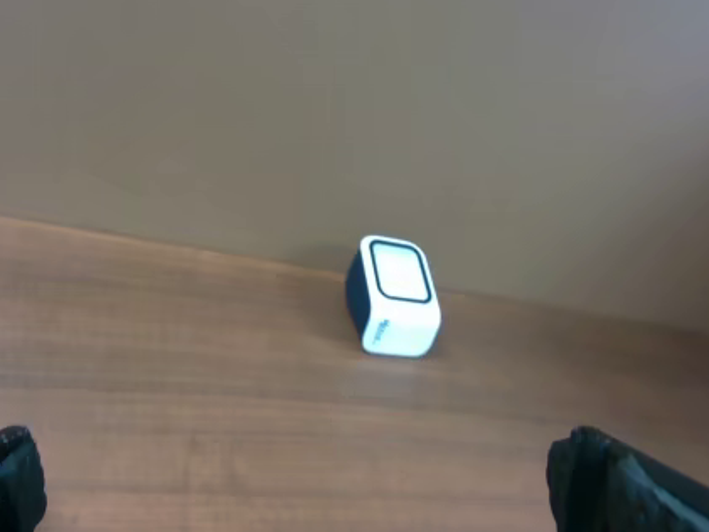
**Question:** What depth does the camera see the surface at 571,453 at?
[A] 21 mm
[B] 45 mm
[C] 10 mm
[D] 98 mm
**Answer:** [D] 98 mm

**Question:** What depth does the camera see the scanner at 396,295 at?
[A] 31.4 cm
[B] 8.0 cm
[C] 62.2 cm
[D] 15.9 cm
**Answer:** [C] 62.2 cm

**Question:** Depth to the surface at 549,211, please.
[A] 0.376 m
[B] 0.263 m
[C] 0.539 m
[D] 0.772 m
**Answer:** [D] 0.772 m

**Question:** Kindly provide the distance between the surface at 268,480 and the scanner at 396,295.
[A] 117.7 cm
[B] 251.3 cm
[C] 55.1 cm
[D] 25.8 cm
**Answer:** [D] 25.8 cm

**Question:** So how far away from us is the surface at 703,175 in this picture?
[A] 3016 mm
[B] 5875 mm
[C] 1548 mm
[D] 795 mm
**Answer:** [D] 795 mm

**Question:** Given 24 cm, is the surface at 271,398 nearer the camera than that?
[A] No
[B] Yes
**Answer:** [A] No

